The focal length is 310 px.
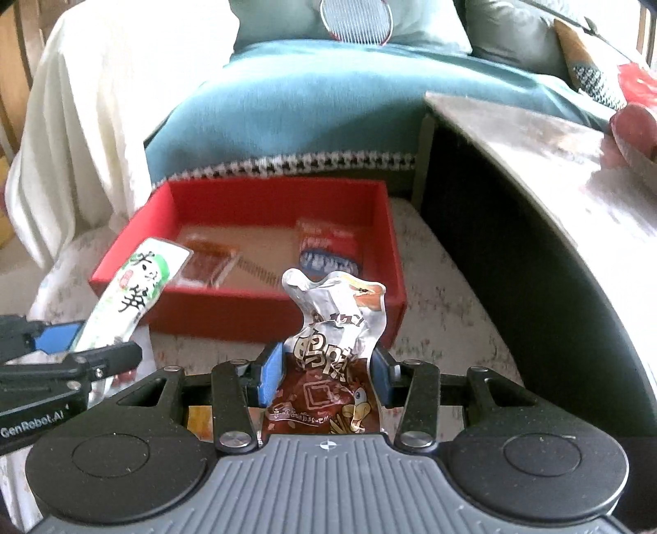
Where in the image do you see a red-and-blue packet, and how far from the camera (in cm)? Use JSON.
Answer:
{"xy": [331, 251], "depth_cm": 32.5}

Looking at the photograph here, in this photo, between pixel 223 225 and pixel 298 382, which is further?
pixel 223 225

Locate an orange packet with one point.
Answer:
[199,421]

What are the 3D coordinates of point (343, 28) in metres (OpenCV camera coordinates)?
(0.039, -0.659, 0.608)

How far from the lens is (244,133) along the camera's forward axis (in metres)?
0.318

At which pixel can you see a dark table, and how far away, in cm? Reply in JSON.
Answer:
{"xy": [554, 164], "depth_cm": 21.5}

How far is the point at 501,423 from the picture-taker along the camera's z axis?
0.057 meters

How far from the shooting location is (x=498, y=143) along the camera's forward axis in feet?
0.748

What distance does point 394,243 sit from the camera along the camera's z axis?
0.862 ft

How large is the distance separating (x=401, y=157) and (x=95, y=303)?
1.419 ft

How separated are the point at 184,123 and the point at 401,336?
13.58 inches

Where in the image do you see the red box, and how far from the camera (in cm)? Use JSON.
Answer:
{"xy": [230, 314], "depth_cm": 23.7}

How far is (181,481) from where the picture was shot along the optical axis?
41 millimetres

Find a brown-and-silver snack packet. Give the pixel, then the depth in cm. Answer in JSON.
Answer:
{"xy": [333, 349], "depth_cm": 13.1}

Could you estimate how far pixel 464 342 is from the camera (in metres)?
0.267

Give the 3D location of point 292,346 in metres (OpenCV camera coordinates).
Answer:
(-0.016, 0.030, 0.135)

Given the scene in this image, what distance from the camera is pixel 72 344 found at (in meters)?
0.144

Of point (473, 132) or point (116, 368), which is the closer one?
point (116, 368)

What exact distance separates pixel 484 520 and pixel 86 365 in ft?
0.533

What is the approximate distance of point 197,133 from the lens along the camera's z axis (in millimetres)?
312

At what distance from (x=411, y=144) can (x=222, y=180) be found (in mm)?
245
